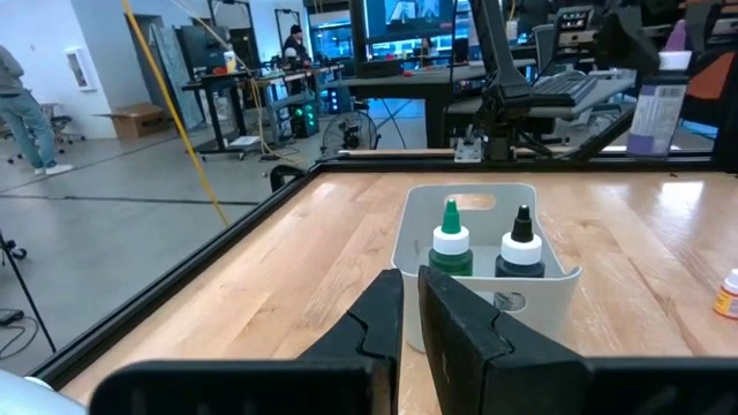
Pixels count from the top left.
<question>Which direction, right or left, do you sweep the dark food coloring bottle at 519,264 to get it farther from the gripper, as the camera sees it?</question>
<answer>right</answer>
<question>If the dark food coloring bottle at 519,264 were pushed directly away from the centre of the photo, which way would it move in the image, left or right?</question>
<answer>right</answer>
